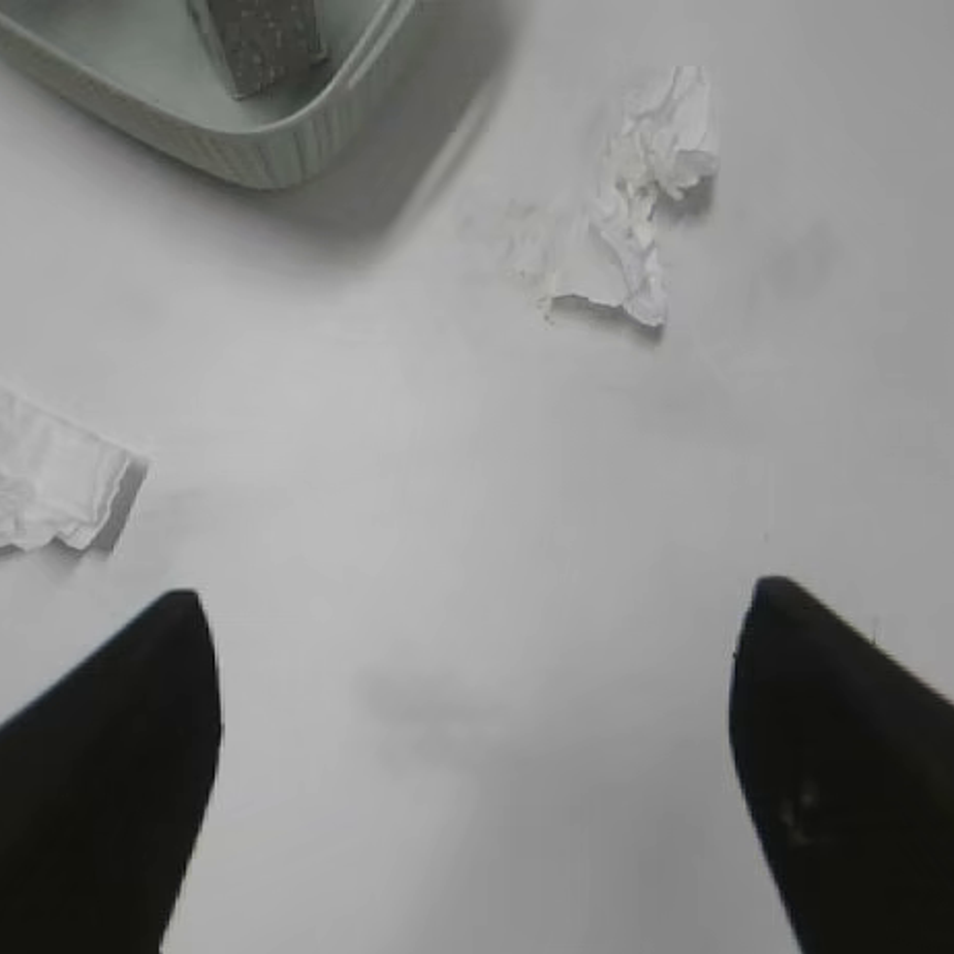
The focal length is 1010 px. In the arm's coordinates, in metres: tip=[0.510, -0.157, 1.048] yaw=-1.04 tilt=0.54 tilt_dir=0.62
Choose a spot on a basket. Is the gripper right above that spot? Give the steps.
Basket: at (273, 129)
Going straight down, the gripper lands at: (508, 599)
Error right in the image ≈ -0.066 m
Error up in the image ≈ 0.141 m
Image right, in the arm's axes = (cos(yaw), sin(yaw)) = (cos(-1.04), sin(-1.04)) = (0.506, -0.862)
Image up, in the arm's axes = (-sin(yaw), cos(yaw)) = (0.862, 0.506)
Move = error right × image right + error up × image up = -0.066 × (0.506, -0.862) + 0.141 × (0.862, 0.506) = (0.088, 0.128) m
Target = tip + move = (0.510, -0.157) + (0.088, 0.128) = (0.598, -0.029) m
Distance to move = √(0.088² + 0.128²) = 0.155 m
Lined up (within 0.02 m)? 0.155 ≥ 0.02, so no
